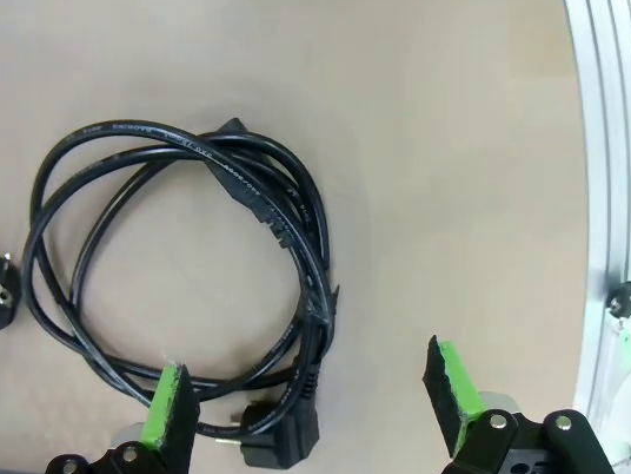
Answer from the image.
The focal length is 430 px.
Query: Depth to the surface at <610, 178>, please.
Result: about 34.8 centimeters
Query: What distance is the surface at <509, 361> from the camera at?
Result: about 22.7 centimeters
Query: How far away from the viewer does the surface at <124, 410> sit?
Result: about 22.6 centimeters
